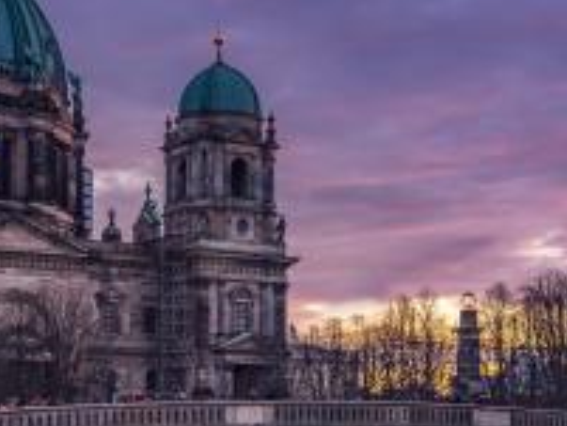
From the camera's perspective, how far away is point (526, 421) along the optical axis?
4190 cm

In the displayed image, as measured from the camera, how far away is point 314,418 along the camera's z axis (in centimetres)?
3848

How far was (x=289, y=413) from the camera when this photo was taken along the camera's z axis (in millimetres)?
38132

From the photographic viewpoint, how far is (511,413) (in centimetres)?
4156

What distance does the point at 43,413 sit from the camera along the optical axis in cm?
3304
